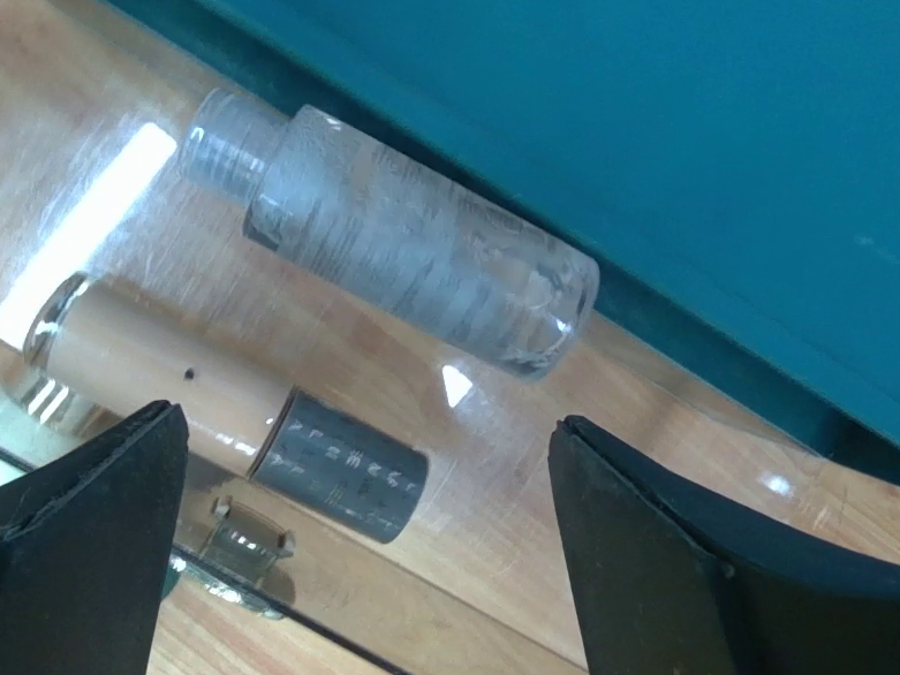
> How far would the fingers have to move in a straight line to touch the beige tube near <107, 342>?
~91 mm
